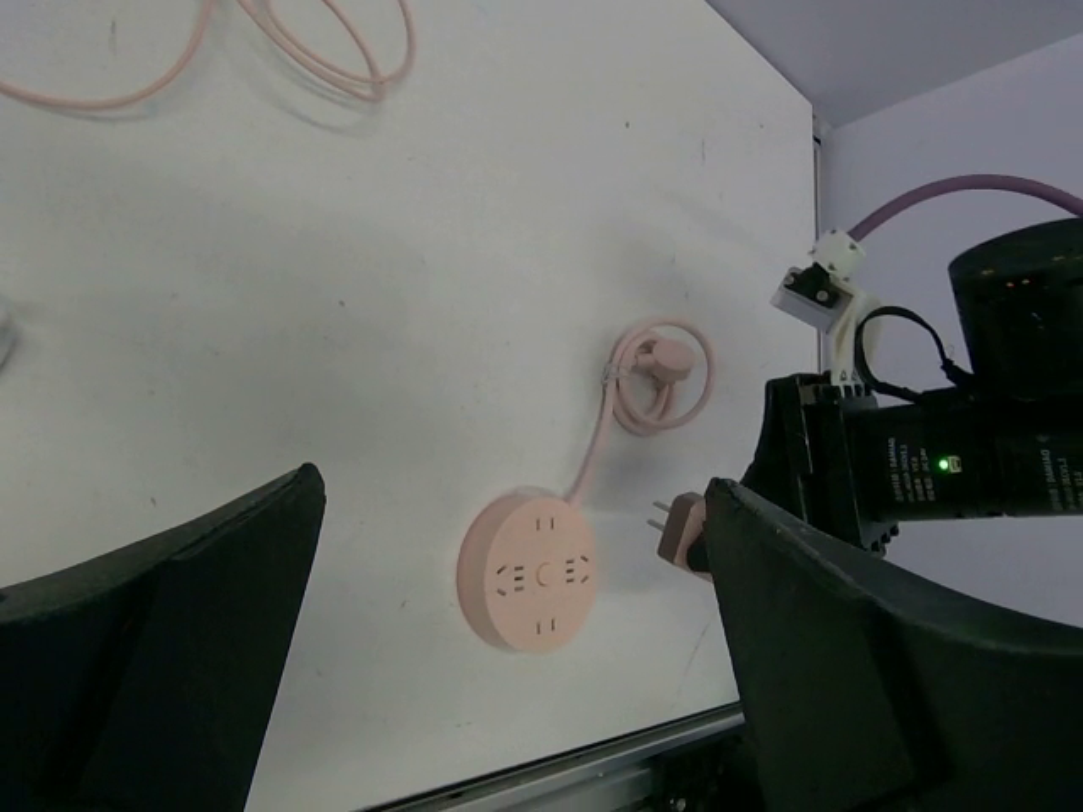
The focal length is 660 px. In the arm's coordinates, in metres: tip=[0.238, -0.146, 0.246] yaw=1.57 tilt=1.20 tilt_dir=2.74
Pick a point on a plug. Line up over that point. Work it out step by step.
Plug: at (682, 528)
Spot straight below the gripper: (187, 496)
Offset right in the image ≈ 0.228 m
Offset up in the image ≈ -0.014 m
Image right, in the arm's axes = (cos(yaw), sin(yaw)) = (cos(1.57), sin(1.57)) = (0.001, 1.000)
Image up, in the arm's axes = (-sin(yaw), cos(yaw)) = (-1.000, 0.001)
Move = offset right × image right + offset up × image up = 0.228 × (0.001, 1.000) + (-0.014) × (-1.000, 0.001) = (0.014, 0.228) m
New position = tip + move = (0.238, -0.146) + (0.014, 0.228) = (0.252, 0.082) m
Distance to move = √(0.014² + 0.228²) = 0.228 m
Lined up before moving (within 0.02 m)? 0.228 ≥ 0.02, so no
